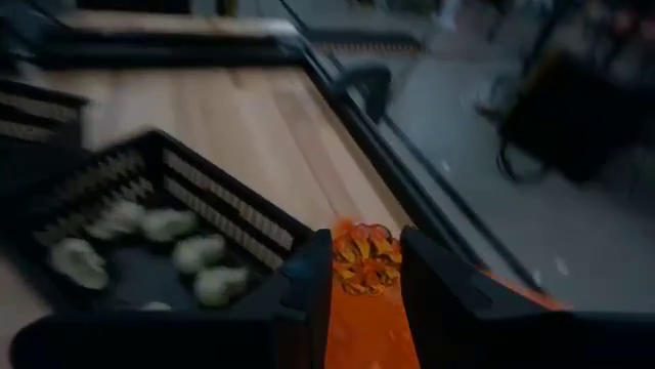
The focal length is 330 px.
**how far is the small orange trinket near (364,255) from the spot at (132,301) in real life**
171 millimeters

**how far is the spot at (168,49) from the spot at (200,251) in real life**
318 millimeters

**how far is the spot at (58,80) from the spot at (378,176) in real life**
355 millimeters

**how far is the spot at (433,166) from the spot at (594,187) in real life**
1066 millimeters

